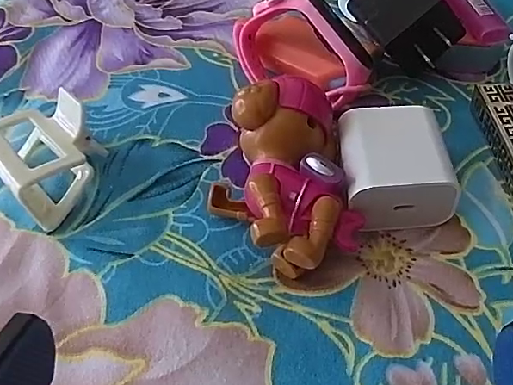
After turning the picture upside down, would the plug adapter end up nearer the top edge than the charger cube at (398,169)? No
If this shot were displayed mirrored, like a selfie preview, is the charger cube at (398,169) on the right or left of the brown-and-pink plastic puppy toy? Left
If the brown-and-pink plastic puppy toy were moved to the other side of the charger cube at (398,169), which way would it travel in the picture, left or right? Right
If the photo were a map with north at the top, would the plug adapter be south of the brown-and-pink plastic puppy toy? No
